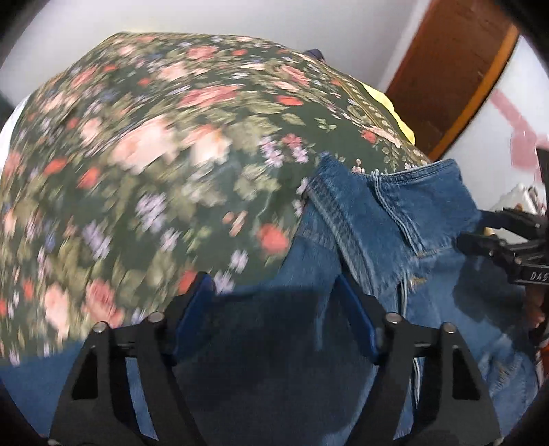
The surface at [156, 203] appears at a camera distance of thirteen centimetres.
The distance from the camera to the surface at [103, 207] is twelve centimetres.
The estimated distance from the surface at [362, 54] to the surface at [393, 304] is one hundred ninety-two centimetres.
By my estimate, the surface at [99, 242] is twelve centimetres from the camera.
The surface at [232, 228] appears at a camera distance of thirteen centimetres.
